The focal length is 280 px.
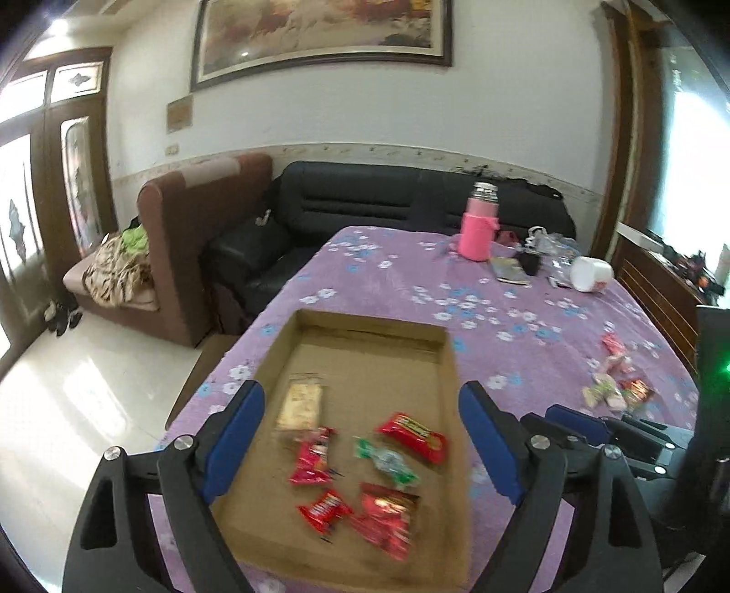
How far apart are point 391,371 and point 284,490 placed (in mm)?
185

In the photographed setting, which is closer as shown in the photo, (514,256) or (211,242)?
(514,256)

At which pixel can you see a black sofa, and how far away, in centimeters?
[388,196], 147.8 centimeters

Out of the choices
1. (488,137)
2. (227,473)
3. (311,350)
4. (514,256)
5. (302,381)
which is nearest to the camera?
(227,473)

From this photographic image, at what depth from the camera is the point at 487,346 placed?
376 mm

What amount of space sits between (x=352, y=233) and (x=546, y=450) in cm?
68.5

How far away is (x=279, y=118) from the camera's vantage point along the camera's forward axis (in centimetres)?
151.4

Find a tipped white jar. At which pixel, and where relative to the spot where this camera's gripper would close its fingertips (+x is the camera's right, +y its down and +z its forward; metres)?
[591,274], offset (0.544, -0.112, 0.367)

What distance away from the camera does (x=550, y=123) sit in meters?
1.199

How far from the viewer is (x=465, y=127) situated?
137.6cm

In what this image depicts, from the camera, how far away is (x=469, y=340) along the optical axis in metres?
0.387

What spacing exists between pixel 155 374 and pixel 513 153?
2.480 meters

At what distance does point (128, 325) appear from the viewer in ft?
4.488

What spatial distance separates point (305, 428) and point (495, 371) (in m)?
0.252

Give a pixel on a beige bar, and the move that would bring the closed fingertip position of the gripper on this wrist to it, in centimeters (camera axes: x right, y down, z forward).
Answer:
(301, 406), offset (-5.8, 6.2, 12.6)

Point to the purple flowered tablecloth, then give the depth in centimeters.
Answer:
(502,292), 50.8 centimeters

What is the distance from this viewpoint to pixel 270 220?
1.524 metres

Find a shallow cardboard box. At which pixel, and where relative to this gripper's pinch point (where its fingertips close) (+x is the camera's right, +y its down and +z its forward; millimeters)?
(374,326), offset (17, -9, 232)

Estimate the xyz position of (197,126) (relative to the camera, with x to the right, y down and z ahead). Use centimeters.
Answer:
(-128.3, -141.1, 157.0)

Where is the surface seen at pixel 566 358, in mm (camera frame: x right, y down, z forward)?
(323, 82, 352)

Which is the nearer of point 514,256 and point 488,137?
point 514,256

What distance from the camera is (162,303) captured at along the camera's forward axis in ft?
3.843

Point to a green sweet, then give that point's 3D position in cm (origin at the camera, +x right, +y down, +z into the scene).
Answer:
[388, 461], at (2.3, 13.3, 21.6)
